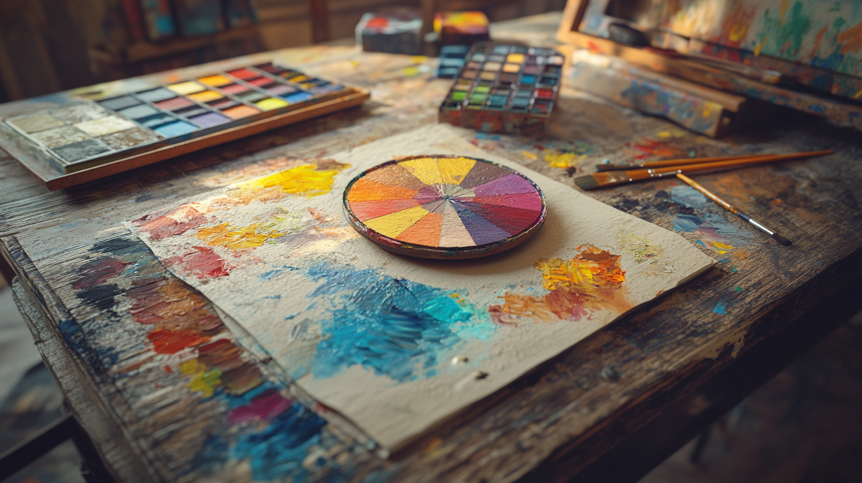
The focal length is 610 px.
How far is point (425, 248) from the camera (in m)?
0.435
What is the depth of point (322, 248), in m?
0.456
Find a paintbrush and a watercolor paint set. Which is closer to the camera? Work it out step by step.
Paintbrush: at (673, 170), depth ~ 57.8 cm
Watercolor paint set: at (504, 89), depth ~ 68.1 cm
Depths: 57.8 < 68.1
Closer to the camera: paintbrush
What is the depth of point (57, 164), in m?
0.515
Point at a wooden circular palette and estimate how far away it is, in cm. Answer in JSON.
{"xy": [444, 206], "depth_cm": 48.0}
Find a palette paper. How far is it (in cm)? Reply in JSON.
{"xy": [407, 302], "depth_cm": 41.2}
